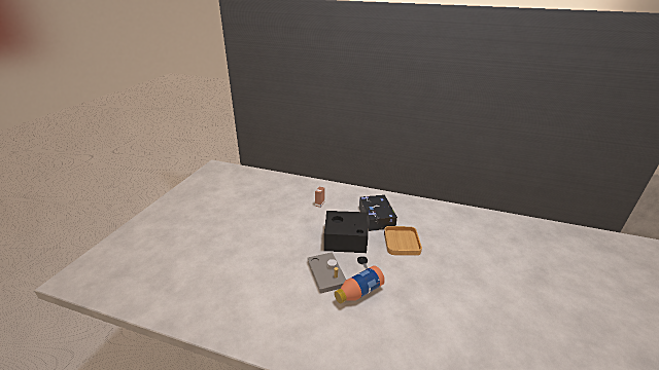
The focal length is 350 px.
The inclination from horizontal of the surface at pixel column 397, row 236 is 0°.
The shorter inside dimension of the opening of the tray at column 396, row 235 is 8.6 cm.
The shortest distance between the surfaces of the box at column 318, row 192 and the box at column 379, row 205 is 11.5 cm.
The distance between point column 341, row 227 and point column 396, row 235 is 17.7 cm.
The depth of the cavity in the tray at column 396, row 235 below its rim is 1.4 cm.
